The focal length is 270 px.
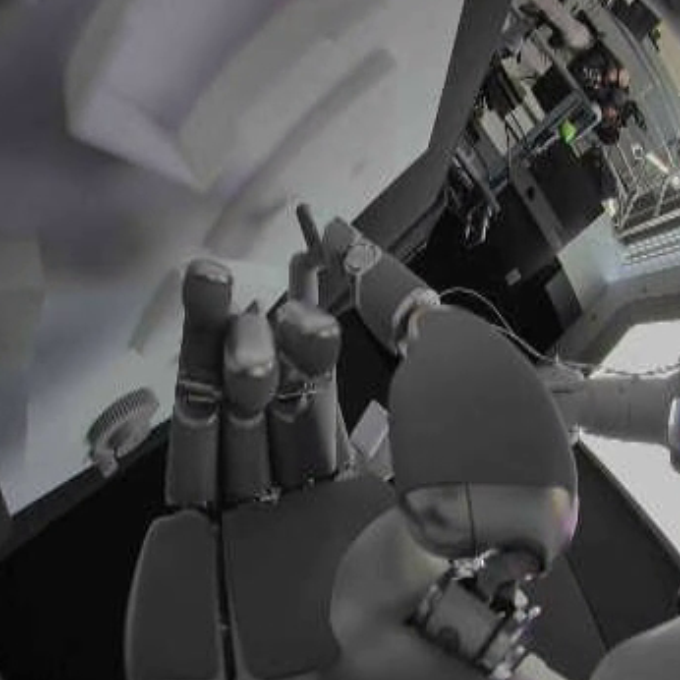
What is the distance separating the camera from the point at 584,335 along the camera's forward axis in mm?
2034

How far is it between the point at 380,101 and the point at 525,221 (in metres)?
1.085

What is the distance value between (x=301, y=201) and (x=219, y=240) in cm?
5.2

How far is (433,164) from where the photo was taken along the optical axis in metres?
0.301

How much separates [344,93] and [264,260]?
10.1 cm

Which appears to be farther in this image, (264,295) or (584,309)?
(584,309)

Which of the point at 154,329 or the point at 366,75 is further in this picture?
the point at 154,329

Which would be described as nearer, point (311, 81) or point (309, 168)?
point (311, 81)

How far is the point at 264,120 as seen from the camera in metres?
0.082

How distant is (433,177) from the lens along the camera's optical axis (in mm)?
363

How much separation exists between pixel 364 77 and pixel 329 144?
3.1 cm

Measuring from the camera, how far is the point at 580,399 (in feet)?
1.028

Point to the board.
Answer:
(69,205)

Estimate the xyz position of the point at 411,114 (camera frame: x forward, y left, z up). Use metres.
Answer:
(0.146, -0.047, 0.121)

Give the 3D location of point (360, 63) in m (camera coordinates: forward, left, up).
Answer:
(0.086, -0.007, 0.093)

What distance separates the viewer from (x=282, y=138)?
0.317 feet

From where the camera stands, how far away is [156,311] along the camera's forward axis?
0.116m

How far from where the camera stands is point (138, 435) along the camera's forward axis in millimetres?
168
